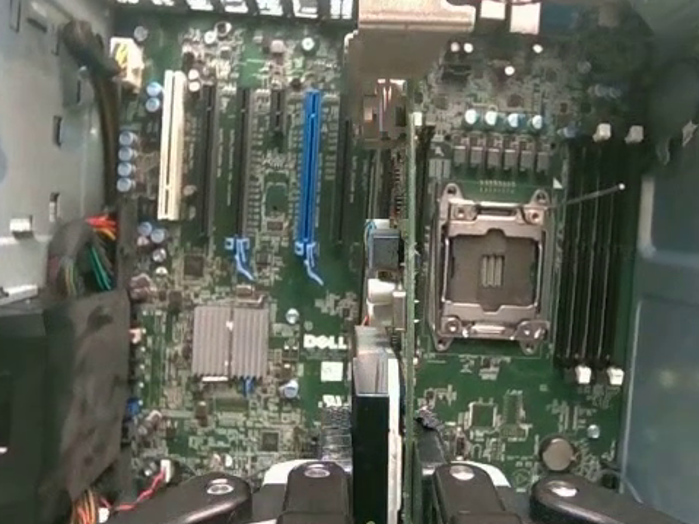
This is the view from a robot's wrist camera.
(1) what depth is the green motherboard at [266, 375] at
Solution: It's about 13.9 inches away.
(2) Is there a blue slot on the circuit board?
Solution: Yes, a long blue slot stands upright in the view, left of the middle.
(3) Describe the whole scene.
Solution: A gripper is holding a circuit card edge-on above the inside of an open computer case. Below it is a large green board with several long slots, a ribbed grey heatsink and a metal-framed square socket. Bundled cables and a dark part are on the left, and the case's metal walls show at both sides.
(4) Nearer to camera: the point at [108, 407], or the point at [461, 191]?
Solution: That would be the point at [108, 407].
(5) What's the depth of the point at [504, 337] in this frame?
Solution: 14.0 inches from the camera.
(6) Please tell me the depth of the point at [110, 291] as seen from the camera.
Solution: Depth: 12.8 inches.
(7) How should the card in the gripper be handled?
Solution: Hold it by its edges with a light, steady grip and avoid pressing on its components.
